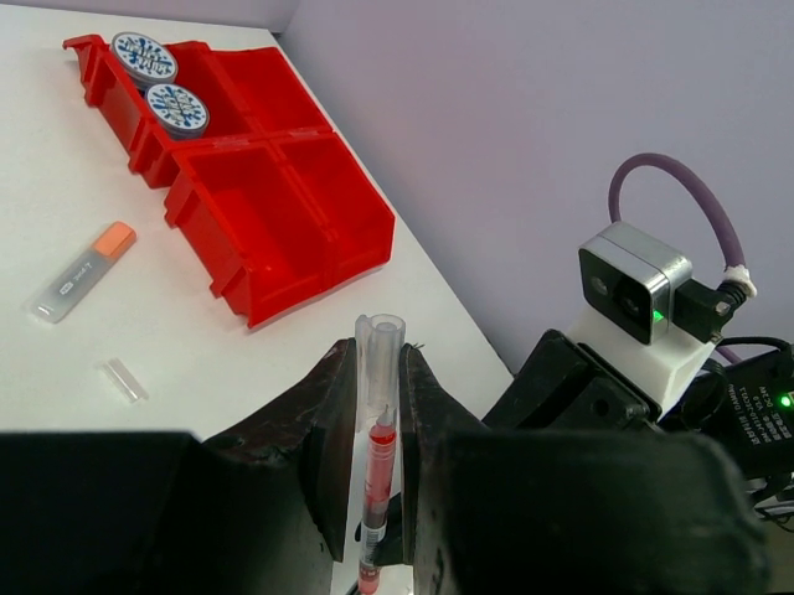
- width of the orange-capped stick?
- 1.0 inches.
- Please estimate the real-world length of the orange-capped stick, taking its longest visible dimension.
- 4.4 inches.
- Estimate the distance from the camera to the red pen.
- 6.8 inches.
- When you look at this photo, can you tell me which of the two, the red four-compartment tray or the orange-capped stick, is positioned farther away from the camera that took it?
- The red four-compartment tray.
